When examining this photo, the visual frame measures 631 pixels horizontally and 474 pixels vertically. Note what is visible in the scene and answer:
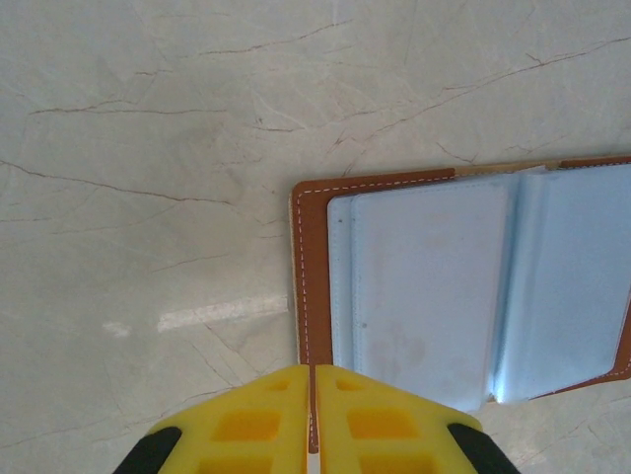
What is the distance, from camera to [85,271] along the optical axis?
11.4cm

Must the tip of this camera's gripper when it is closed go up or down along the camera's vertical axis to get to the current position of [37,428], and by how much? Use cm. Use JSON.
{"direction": "down", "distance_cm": 2.6}

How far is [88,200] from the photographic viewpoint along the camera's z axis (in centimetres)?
10.9

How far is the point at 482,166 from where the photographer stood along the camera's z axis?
0.136 metres

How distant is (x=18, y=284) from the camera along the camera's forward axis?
110 millimetres

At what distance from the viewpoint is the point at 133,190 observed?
0.111 m

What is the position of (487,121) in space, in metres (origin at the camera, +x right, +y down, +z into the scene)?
(0.061, -0.040, 0.132)

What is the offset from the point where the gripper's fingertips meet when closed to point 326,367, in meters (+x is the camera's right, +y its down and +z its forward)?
(0.003, -0.007, -0.007)

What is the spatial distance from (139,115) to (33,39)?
0.029 meters

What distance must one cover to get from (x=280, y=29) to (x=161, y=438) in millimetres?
103

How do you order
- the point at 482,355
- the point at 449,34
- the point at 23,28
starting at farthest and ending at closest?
the point at 482,355 → the point at 449,34 → the point at 23,28

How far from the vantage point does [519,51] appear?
12.8cm

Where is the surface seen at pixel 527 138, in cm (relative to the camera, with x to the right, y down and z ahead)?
(7.9, -3.6, 13.8)

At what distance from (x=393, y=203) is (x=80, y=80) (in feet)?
0.308

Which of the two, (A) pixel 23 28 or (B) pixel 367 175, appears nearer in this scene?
(A) pixel 23 28

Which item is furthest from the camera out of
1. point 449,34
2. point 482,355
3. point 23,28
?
point 482,355

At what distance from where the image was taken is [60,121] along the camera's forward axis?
0.101 metres

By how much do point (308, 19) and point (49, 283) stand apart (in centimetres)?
10.7

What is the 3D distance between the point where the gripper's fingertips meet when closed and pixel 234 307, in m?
0.046

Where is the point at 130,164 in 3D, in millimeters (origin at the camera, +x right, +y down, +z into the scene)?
(-50, -21, 108)

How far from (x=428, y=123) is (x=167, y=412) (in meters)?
0.133

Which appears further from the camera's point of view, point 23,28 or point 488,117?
point 488,117

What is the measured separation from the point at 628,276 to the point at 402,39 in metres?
0.136

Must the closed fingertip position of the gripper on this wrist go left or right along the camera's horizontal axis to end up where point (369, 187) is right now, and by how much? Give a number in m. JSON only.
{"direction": "right", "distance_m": 0.018}

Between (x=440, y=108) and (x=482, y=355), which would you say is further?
(x=482, y=355)

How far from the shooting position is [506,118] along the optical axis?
0.438 ft

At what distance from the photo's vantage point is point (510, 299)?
146 mm
